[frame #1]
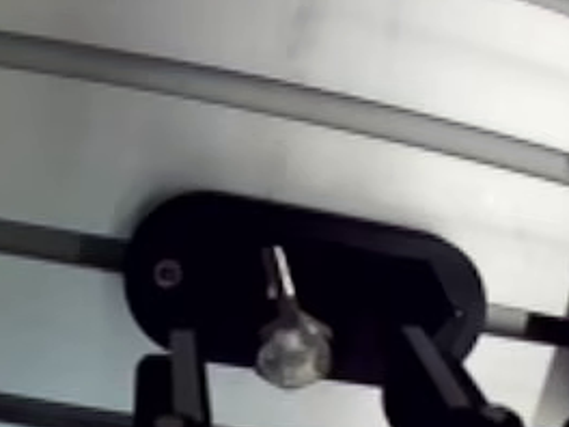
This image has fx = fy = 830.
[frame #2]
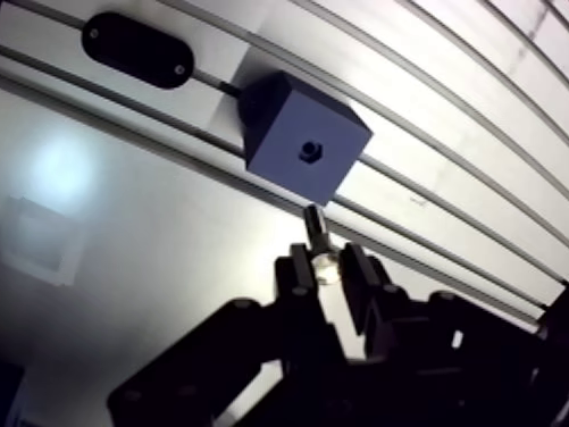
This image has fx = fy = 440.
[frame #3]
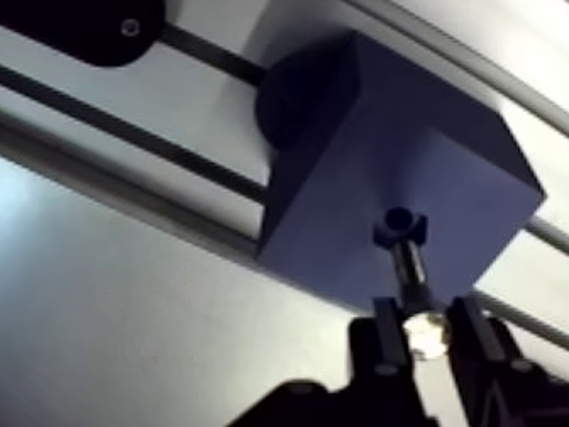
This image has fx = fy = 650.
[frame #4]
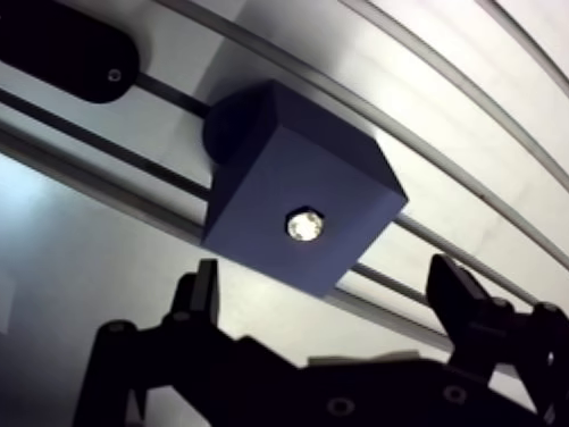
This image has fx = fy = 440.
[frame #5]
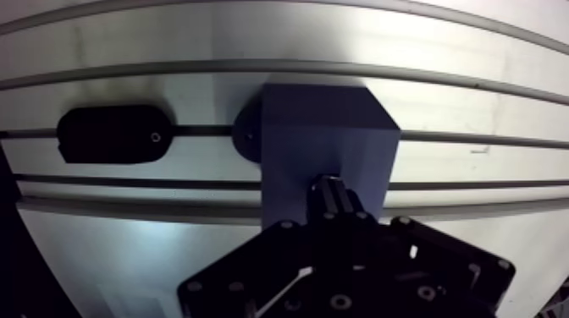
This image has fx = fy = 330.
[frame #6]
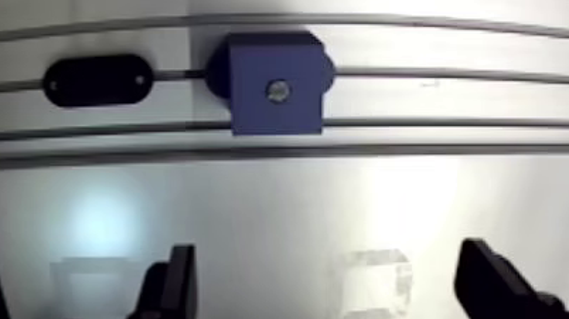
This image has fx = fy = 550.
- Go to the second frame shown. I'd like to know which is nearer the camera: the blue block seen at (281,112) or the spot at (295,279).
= spot at (295,279)
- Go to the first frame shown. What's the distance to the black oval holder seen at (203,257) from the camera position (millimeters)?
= 216
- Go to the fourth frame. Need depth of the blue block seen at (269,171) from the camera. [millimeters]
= 192
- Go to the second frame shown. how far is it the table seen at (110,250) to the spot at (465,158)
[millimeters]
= 385
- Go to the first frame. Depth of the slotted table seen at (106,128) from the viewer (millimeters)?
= 214
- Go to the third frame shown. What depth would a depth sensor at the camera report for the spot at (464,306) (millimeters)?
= 165
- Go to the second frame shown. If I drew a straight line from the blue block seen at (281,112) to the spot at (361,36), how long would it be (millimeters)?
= 124
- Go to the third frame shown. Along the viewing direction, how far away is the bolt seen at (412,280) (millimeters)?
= 183
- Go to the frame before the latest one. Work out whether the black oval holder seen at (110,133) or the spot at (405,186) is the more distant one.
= spot at (405,186)
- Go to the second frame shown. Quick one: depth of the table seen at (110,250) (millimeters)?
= 428
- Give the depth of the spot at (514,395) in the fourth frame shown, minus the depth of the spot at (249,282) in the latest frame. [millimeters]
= -135
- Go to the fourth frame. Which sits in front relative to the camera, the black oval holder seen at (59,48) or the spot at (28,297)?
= black oval holder seen at (59,48)
